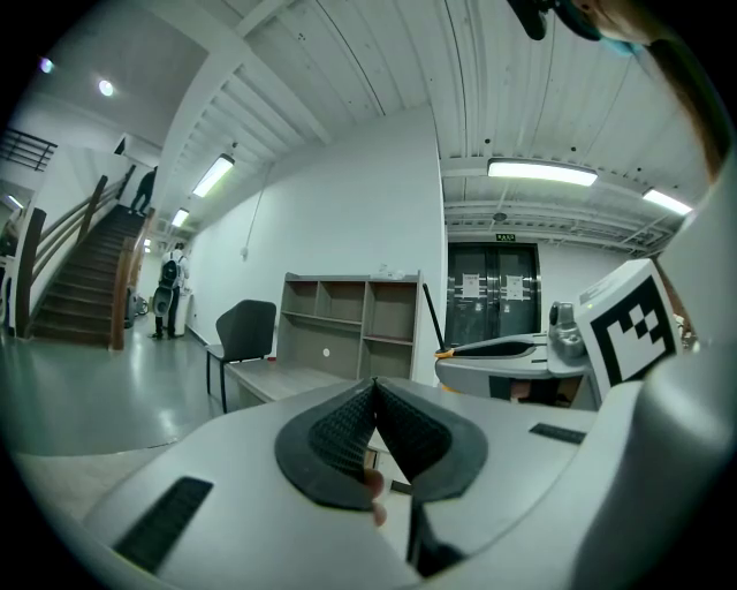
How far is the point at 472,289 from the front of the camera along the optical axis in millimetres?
3136

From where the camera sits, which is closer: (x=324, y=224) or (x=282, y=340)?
(x=282, y=340)

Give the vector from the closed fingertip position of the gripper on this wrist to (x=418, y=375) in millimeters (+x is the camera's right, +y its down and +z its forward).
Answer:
(228, 345, 680)

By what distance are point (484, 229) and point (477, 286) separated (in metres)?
1.089

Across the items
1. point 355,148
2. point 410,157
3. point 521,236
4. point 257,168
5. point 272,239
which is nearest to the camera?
point 410,157

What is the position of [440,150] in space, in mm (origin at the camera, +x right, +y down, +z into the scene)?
(763, -1571, 1497)

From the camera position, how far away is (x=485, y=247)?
312.7cm

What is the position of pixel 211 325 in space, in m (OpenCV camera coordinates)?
(-2.183, 0.433, 1.868)

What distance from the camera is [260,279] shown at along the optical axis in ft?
4.712

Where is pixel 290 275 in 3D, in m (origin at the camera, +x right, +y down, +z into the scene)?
(-0.532, -0.121, 1.095)

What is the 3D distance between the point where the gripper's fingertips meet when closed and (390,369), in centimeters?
81.9

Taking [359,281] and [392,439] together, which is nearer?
[392,439]

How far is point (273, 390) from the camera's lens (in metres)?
0.640

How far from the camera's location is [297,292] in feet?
3.849

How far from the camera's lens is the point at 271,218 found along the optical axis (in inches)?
59.52

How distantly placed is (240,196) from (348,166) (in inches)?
78.35

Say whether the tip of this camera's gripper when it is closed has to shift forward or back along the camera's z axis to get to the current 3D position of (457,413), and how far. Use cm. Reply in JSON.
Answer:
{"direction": "back", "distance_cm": 5.2}

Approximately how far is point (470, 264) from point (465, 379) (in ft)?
12.180

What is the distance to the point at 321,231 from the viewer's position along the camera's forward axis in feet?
3.890

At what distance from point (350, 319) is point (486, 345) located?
0.867m

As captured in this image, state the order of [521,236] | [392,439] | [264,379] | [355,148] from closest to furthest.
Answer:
[392,439] → [264,379] → [355,148] → [521,236]

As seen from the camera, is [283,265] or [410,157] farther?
[283,265]

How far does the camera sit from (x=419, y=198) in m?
0.917

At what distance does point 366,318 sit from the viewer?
84.0cm

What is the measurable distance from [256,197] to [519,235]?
13.759ft

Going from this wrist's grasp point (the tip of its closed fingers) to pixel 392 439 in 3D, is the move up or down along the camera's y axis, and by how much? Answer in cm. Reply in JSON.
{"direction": "down", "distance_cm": 3.1}

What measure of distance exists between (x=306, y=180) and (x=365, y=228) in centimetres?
90.6
